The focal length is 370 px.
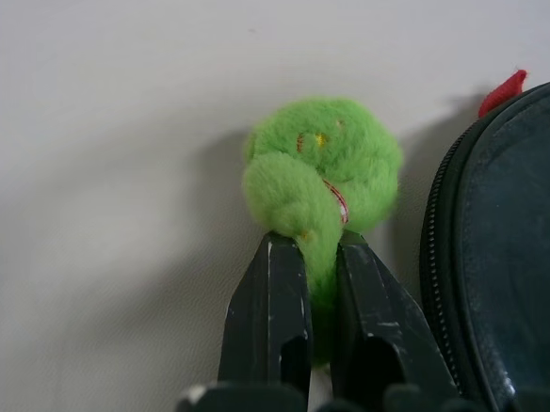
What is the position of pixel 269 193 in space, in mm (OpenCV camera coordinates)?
(-1, -3, 86)

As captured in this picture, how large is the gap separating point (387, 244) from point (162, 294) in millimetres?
67

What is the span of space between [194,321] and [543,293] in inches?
3.96

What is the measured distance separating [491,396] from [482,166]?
0.215ft

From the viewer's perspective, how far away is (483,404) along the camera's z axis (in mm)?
81

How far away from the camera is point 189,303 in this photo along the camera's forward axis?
9.8 centimetres

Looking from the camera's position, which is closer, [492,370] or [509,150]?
[492,370]

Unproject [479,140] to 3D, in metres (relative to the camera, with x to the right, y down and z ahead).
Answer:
(0.063, -0.020, 0.114)

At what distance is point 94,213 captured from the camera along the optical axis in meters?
0.106

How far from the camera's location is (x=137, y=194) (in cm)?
11.1

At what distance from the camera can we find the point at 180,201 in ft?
0.364

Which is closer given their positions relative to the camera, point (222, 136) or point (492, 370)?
point (492, 370)

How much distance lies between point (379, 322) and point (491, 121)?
9.0 centimetres

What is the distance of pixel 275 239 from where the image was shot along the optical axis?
8.2cm

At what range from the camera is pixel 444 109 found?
5.55 inches

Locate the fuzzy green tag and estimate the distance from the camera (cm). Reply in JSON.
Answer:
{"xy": [323, 167], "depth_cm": 9.6}

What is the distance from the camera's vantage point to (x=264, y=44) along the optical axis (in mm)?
146
